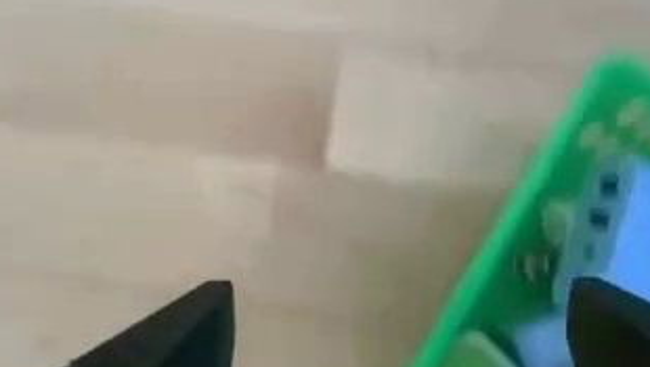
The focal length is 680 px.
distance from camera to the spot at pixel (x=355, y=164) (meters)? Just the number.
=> 0.240
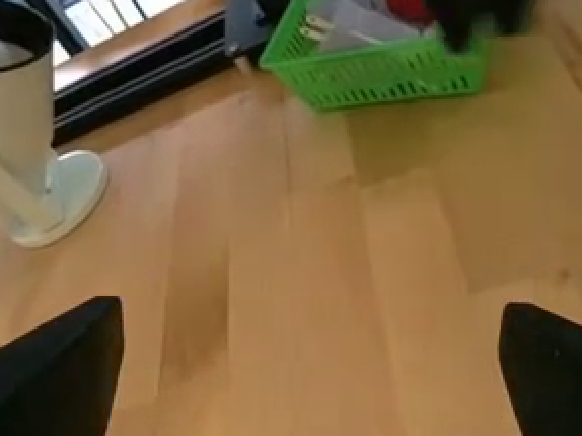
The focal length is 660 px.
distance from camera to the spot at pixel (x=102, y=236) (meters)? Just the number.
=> 0.512
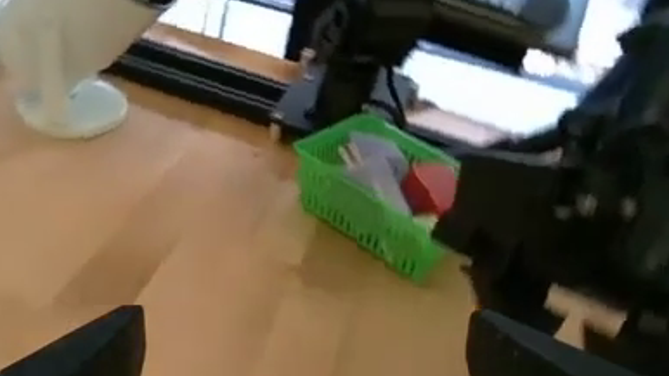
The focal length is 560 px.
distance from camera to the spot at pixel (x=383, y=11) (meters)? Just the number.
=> 0.503
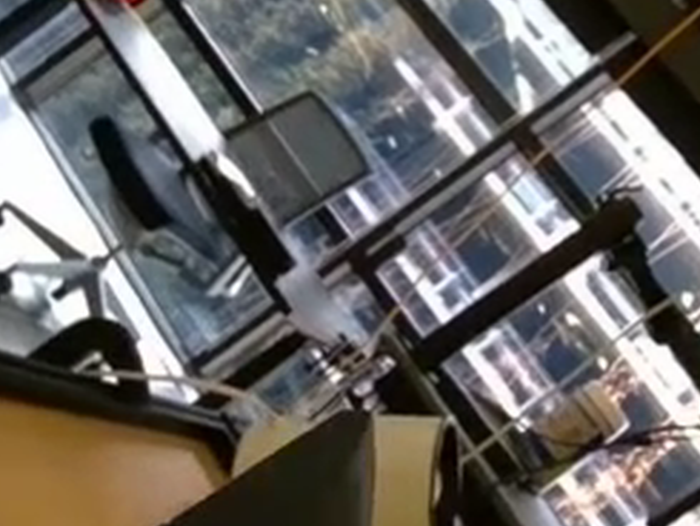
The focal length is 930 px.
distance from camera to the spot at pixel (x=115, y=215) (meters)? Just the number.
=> 3.133
